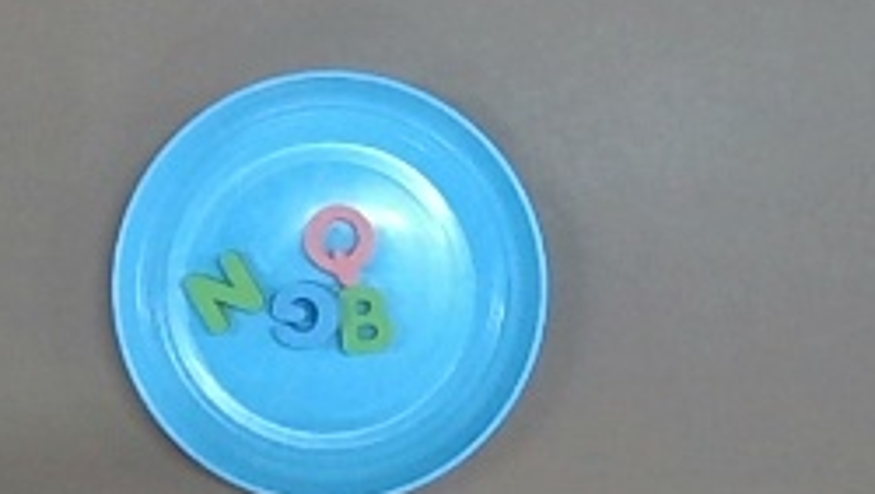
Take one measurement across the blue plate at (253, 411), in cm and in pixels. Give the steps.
Physical size ≈ 19.9 cm
Edge pixels: (110, 289), (547, 289)
Apparent size = 547 - 110 = 437 px
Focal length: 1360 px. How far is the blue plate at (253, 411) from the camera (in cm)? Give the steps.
Depth = focal length * physical size / apparent size = 1360 * 19.9 / 437 = 61.9 cm
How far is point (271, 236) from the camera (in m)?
0.632
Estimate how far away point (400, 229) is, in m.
0.631
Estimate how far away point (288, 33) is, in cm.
63.6
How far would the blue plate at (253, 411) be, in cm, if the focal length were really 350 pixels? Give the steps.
Depth = focal length * physical size / apparent size = 350 * 19.9 / 437 = 15.9 cm
